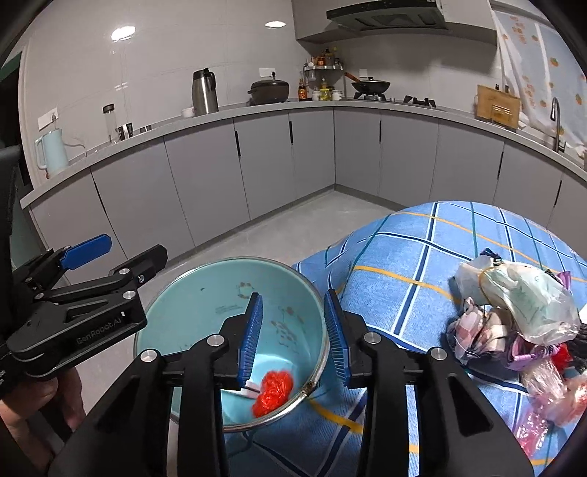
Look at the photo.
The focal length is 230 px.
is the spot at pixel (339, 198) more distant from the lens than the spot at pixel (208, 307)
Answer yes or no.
yes

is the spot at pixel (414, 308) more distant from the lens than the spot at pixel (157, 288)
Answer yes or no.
no

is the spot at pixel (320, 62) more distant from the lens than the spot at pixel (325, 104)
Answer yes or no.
yes

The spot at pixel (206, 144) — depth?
103.5 cm

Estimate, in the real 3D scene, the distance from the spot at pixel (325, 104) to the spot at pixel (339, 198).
75.2 cm

